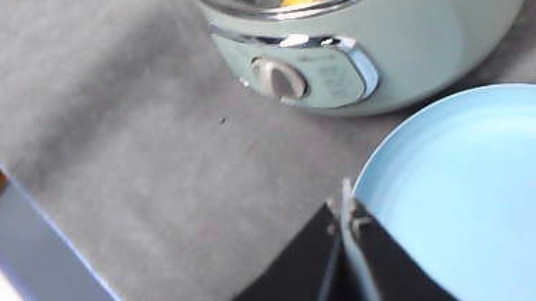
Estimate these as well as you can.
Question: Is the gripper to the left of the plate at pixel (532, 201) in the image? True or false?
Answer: true

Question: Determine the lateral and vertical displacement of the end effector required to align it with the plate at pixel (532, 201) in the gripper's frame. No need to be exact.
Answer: right: 12 cm / down: 13 cm

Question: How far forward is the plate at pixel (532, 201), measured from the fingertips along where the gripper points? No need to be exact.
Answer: 23 cm

